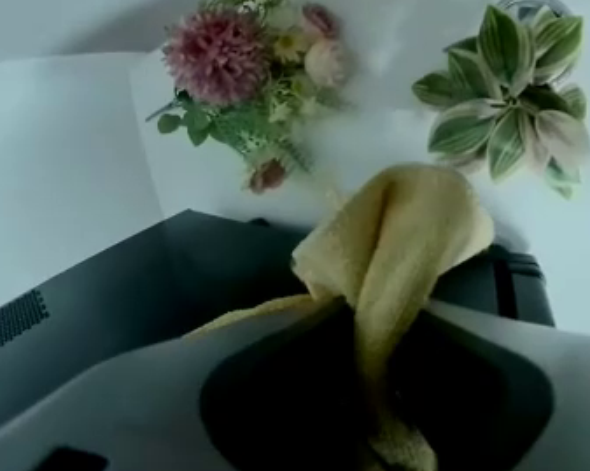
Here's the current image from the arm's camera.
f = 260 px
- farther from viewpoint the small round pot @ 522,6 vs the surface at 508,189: the surface at 508,189
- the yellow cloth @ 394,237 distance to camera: 4 in
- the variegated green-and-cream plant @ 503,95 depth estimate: 3 in
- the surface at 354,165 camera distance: 8 in
